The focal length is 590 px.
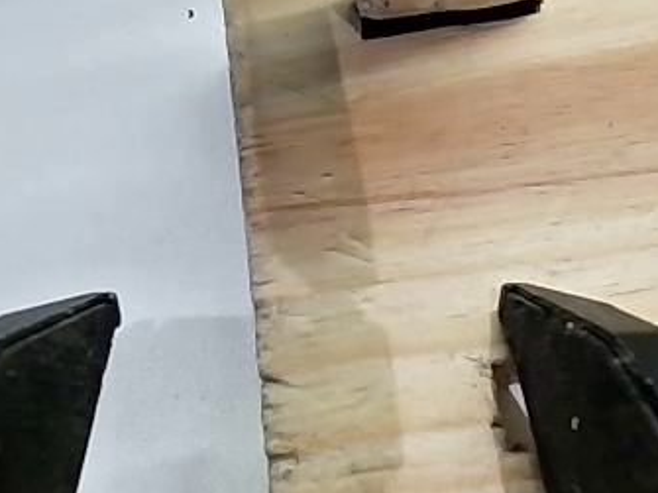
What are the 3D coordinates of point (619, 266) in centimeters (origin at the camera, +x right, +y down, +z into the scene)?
(5.0, 0.4, 10.6)

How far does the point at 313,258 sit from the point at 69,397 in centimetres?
4.8

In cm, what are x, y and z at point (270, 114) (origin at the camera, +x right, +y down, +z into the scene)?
(-1.3, -2.8, 12.8)

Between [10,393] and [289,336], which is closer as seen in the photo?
[10,393]

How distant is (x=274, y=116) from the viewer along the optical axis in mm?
128

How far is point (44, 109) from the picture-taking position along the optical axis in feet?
0.56

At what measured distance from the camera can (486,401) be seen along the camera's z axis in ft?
0.31

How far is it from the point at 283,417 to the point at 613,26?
0.11m

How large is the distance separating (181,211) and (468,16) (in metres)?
0.08

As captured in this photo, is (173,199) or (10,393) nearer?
(10,393)

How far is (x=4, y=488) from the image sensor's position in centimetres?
6.4

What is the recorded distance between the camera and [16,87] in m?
0.18

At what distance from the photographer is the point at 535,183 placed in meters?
0.12

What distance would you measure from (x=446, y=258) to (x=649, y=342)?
0.137ft

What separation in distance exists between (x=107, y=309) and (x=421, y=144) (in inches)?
2.68

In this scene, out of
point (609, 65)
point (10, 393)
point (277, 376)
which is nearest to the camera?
point (10, 393)

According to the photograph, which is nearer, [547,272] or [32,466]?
[32,466]

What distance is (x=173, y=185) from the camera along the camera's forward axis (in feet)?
0.49

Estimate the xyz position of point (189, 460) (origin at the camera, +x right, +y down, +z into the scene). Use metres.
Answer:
(-0.026, 0.041, 0.110)

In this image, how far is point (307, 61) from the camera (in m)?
0.14

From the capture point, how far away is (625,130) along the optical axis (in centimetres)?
12.1

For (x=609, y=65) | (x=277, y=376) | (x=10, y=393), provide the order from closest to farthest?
(x=10, y=393) → (x=277, y=376) → (x=609, y=65)

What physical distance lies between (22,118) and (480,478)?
155 millimetres
